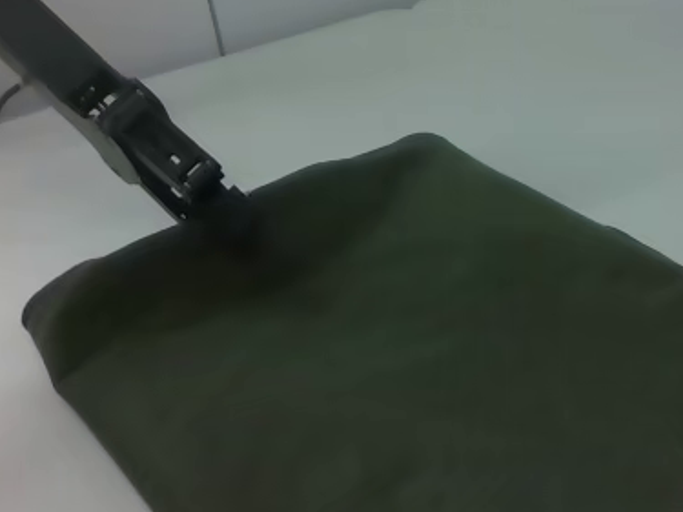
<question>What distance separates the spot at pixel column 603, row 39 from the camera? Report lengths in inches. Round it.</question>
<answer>30 in</answer>
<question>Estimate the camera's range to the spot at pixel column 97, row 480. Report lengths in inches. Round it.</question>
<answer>16 in</answer>
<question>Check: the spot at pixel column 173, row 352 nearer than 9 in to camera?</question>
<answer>No</answer>
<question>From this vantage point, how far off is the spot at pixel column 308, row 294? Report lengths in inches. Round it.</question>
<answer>20 in</answer>
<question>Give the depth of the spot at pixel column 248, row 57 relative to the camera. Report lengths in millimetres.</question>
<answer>881 mm</answer>
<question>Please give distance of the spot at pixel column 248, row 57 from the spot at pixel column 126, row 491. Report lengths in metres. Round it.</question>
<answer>0.53 m</answer>
